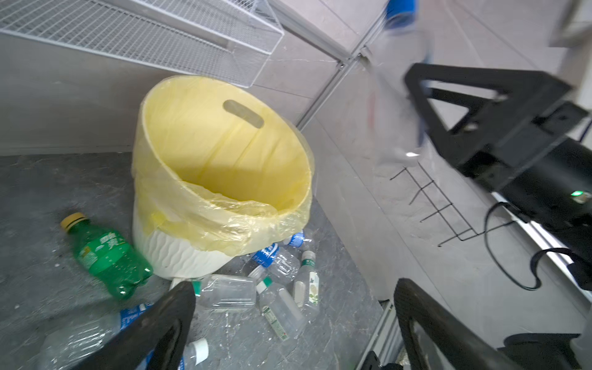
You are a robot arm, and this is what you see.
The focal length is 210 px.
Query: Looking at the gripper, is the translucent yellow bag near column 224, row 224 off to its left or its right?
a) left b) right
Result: a)
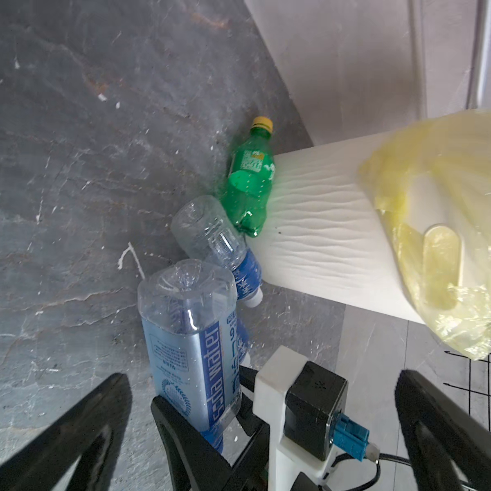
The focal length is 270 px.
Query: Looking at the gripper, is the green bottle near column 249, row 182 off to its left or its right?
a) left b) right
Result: a)
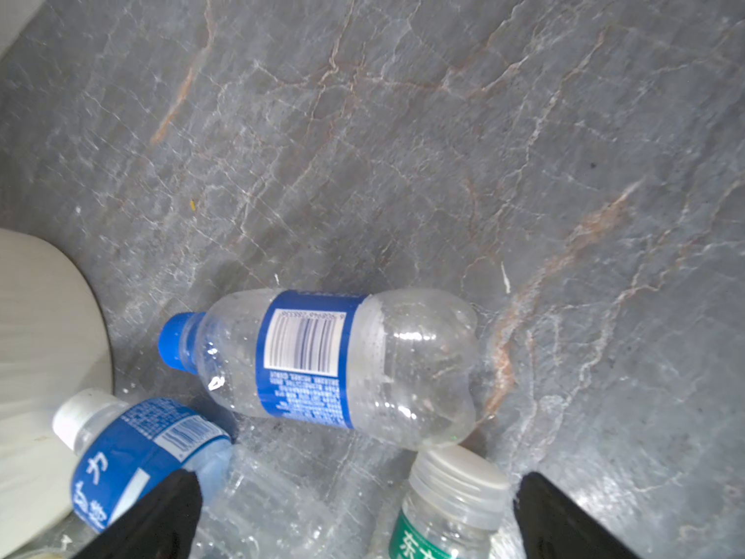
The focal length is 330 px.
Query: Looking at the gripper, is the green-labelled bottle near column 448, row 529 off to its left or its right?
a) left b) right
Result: b)
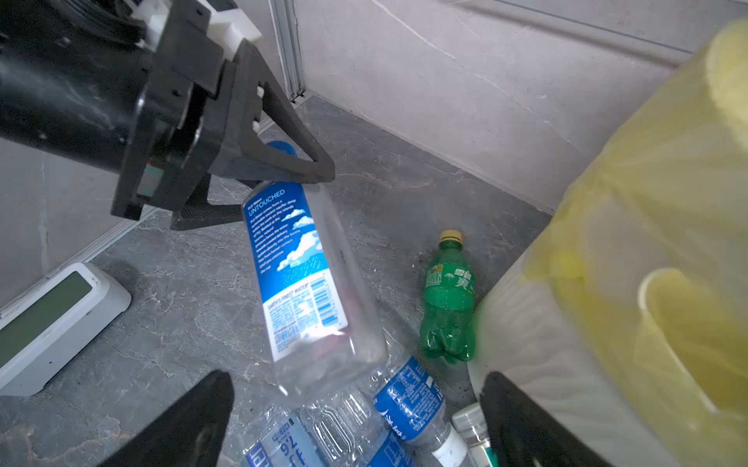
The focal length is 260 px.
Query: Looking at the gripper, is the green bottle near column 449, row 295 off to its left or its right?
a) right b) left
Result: a)
